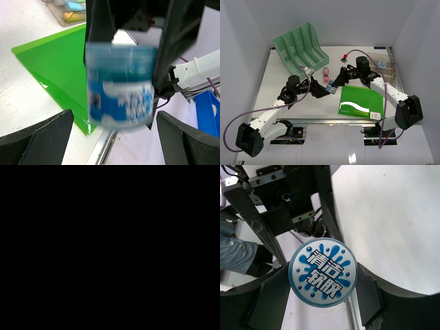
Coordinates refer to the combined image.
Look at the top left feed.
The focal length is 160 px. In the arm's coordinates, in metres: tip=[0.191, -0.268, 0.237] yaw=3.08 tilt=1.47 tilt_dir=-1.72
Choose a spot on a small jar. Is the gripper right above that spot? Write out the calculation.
Small jar: at (120, 92)
Where the gripper would land: (114, 113)
Gap right in the image: about -0.019 m, ignoring height (the point only appears right of the landing spot because of the viewpoint)
Gap up in the image: about 0.001 m
Image right, in the arm's axes = (cos(yaw), sin(yaw)) = (cos(3.08), sin(3.08)) = (-0.998, 0.062)
Image up, in the arm's axes = (-sin(yaw), cos(yaw)) = (-0.062, -0.998)
Move = gap right * image right + gap up * image up = -0.019 * (-0.998, 0.062) + 0.001 * (-0.062, -0.998) = (0.019, -0.002) m
Goal = tip + move = (0.191, -0.268) + (0.019, -0.002) = (0.210, -0.270) m
Length of the move = sqrt(0.019^2 + (-0.002)^2) = 0.019 m
Lined up (within 0.02 m)? 0.019 < 0.02, so yes
